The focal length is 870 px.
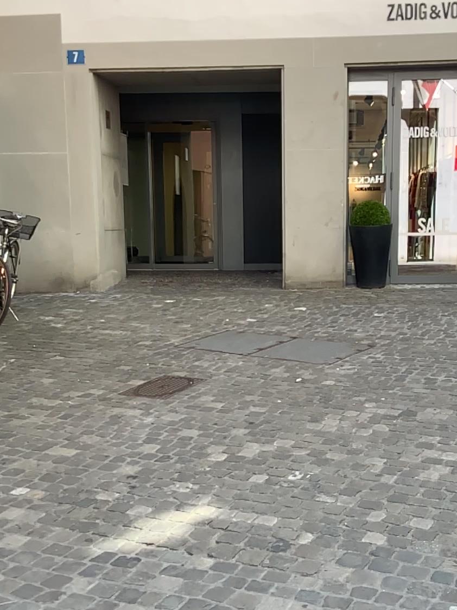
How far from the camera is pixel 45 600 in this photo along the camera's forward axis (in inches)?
111

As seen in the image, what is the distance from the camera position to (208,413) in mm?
4878

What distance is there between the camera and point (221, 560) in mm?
3057

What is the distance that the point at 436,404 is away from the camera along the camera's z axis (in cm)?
477

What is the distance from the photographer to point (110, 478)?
3949 mm

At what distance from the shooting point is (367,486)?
3.68m

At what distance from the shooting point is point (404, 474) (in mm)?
3811

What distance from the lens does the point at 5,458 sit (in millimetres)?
4307

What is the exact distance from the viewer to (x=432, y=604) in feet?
8.69
